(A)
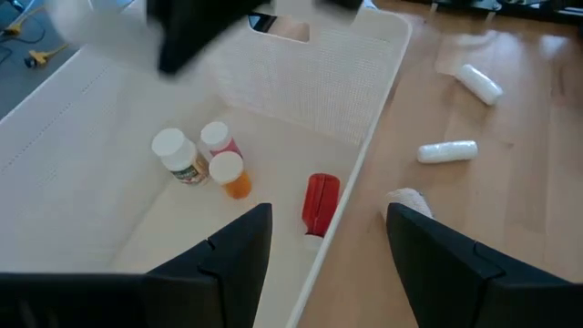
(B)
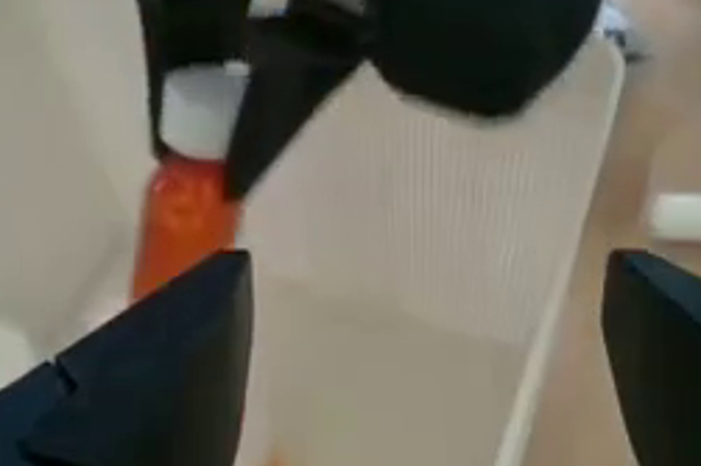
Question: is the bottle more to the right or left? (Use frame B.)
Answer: left

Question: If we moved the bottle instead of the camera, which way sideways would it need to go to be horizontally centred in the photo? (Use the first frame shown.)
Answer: right

